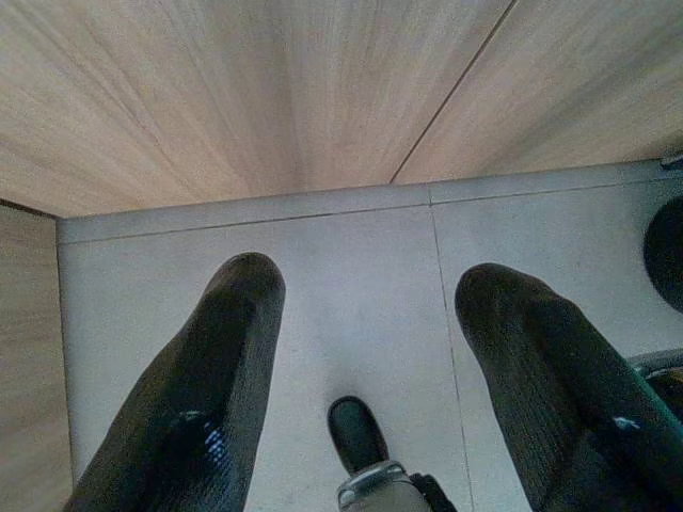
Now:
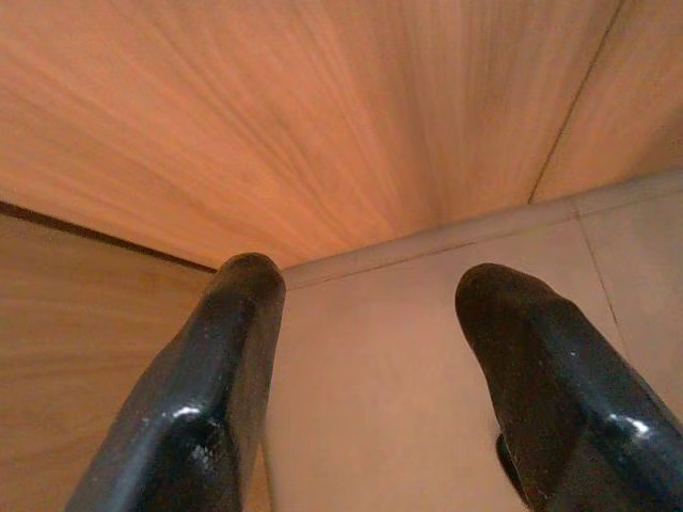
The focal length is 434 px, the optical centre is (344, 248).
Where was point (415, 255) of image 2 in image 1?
[270, 218]
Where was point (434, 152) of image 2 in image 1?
[300, 116]
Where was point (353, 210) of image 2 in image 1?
[202, 163]
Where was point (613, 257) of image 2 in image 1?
[454, 246]
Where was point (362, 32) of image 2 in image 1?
out of view
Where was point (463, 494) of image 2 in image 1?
[288, 461]
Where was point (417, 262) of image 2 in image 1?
[271, 226]
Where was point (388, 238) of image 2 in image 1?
[243, 196]
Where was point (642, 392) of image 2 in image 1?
on the gripper
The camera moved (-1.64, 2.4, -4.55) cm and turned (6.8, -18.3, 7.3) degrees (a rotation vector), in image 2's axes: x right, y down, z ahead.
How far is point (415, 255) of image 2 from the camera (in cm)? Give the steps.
Same point in image 1: (270, 218)
Lens distortion: small
With the camera's turn undone = (270, 218) rotated by (-6.8, 18.3, -7.3) degrees = (410, 271)
Disparity in y = 271 - 255 = 16 px
Pixels from centre = 271 - 248 = 23 px
Depth = (focal length * move down - pixels from centre * move ahead) / disparity = (434 * 2.4 - 23 * (-4.55)) / 16 = (1041.6 - (-104.65)) / 16 = 1146.25 / 16 = 71.6 cm
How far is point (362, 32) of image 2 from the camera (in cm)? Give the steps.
Same point in image 1: out of view, so can't triangulate
Depth ~ 25.0 cm
